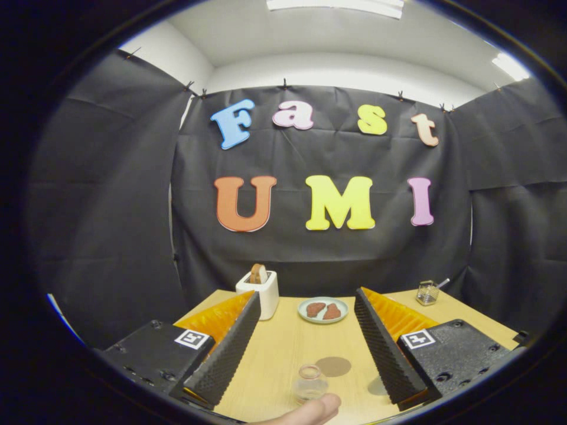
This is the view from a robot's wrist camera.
Between the wooden table @ (279, 348) and the pale plate @ (323, 318), how far is it (cm)?
Answer: roughly 21.4 centimeters
The point at (209, 293): more than 60 centimeters from the lens or not? Write 1 for yes and 0 for no.
Answer: 1
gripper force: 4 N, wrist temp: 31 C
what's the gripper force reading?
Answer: Gripper force is 4 N.
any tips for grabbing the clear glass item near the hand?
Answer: Grip gently, it may be fragile
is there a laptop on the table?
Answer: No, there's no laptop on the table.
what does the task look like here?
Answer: Tabletop food or kitchen item handling
